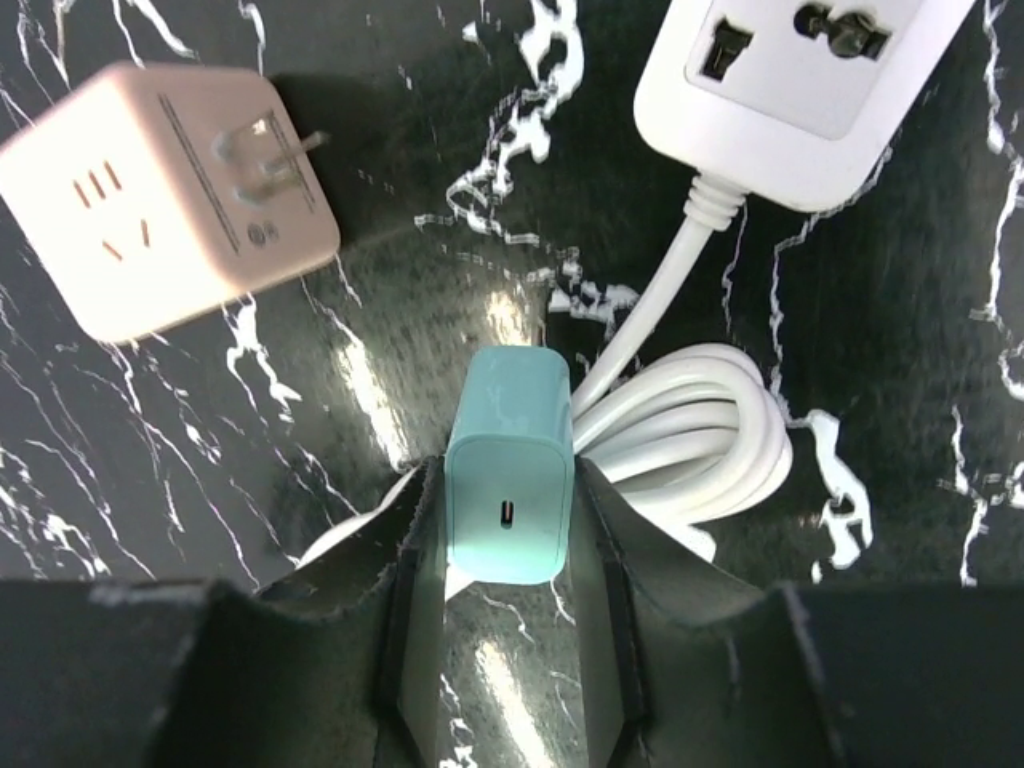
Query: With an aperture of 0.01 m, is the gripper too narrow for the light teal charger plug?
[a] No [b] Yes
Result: [b]
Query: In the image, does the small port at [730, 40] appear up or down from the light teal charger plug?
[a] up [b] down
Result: [a]
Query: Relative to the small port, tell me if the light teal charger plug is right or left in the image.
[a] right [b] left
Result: [b]
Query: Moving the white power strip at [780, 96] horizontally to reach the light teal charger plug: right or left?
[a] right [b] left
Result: [b]
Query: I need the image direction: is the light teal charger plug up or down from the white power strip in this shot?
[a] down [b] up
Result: [a]
